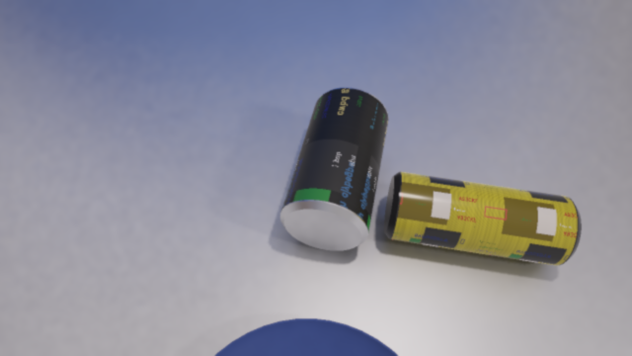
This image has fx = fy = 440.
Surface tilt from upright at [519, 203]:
88 degrees
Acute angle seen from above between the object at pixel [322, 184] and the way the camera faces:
11 degrees
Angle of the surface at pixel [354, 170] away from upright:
65 degrees
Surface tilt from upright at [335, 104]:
68 degrees
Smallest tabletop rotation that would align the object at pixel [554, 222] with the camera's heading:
83 degrees
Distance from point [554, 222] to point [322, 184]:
0.166 metres
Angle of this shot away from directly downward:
35 degrees
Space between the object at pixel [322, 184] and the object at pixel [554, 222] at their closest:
0.011 metres
